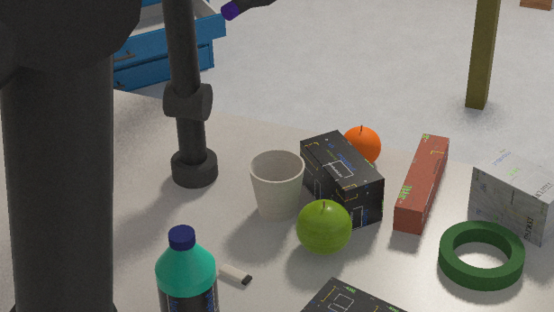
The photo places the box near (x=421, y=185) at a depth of 1.24 m.
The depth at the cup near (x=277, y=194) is 1.21 m.
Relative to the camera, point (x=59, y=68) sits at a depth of 0.61 m.
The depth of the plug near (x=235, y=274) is 1.15 m.
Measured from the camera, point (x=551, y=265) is 1.16 m away.
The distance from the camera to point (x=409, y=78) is 2.71 m.
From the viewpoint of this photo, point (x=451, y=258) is 1.14 m away.
